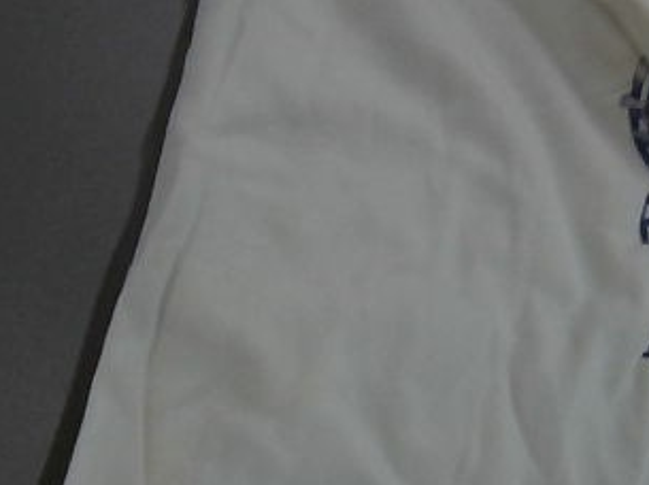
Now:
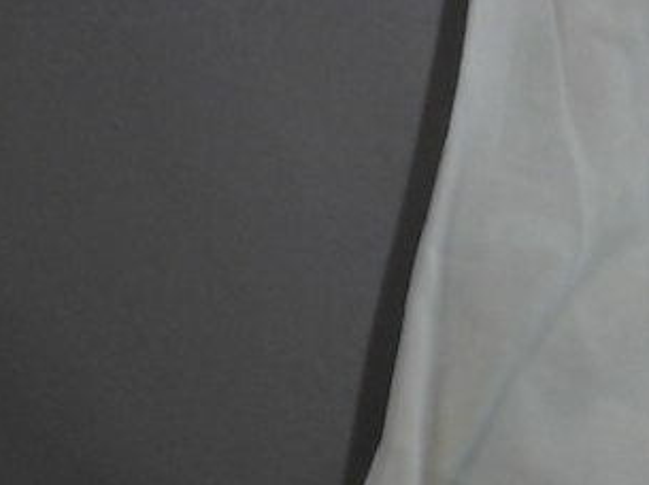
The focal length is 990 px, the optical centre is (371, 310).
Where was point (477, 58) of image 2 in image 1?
out of view
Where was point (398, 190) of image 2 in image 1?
out of view
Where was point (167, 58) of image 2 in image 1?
out of view
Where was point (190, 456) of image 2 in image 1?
out of view
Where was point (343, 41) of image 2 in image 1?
out of view
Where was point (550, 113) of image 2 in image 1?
out of view
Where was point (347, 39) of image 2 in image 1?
out of view
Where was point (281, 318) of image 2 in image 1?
out of view
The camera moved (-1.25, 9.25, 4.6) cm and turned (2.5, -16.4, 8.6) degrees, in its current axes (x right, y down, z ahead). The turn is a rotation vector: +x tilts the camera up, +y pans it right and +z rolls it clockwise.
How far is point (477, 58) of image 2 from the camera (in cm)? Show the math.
Same point in image 1: out of view, so can't triangulate
Depth ~ 16.2 cm
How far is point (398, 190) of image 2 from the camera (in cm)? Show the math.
Same point in image 1: out of view, so can't triangulate
Depth ~ 15.9 cm
